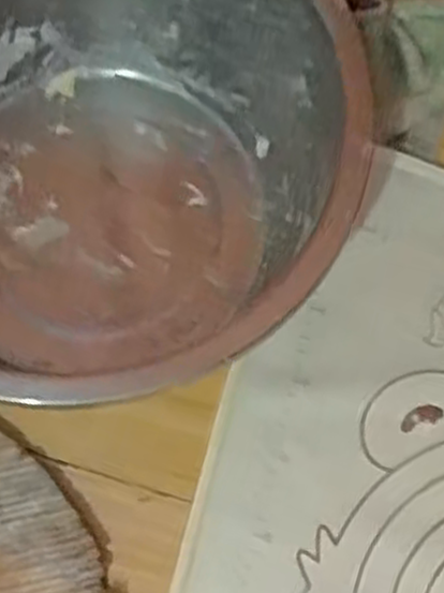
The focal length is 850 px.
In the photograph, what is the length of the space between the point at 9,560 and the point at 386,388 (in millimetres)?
244

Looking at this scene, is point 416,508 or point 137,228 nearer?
point 416,508

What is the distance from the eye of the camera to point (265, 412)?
505mm

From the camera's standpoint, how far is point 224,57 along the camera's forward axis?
56.1cm

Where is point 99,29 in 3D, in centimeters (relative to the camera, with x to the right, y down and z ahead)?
(-7.8, -16.4, 57.5)

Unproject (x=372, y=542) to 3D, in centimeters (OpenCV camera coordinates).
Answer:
(8.8, 14.1, 48.0)

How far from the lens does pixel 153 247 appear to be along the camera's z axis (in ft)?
1.817

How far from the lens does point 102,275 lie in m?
0.546

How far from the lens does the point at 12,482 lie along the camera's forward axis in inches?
18.78

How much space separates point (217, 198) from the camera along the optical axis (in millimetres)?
564

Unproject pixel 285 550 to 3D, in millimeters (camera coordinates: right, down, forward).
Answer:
(37, 145, 476)

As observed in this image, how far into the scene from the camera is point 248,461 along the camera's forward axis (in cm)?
49.4

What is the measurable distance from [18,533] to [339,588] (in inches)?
7.32

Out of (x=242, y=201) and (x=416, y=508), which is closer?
(x=416, y=508)

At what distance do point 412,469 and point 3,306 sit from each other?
266mm

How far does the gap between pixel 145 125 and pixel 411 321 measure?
0.214 meters

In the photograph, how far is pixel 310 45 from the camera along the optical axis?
1.599 ft

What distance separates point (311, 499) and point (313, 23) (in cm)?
25.6

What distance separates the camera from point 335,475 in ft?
1.625

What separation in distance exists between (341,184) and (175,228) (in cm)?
15.1
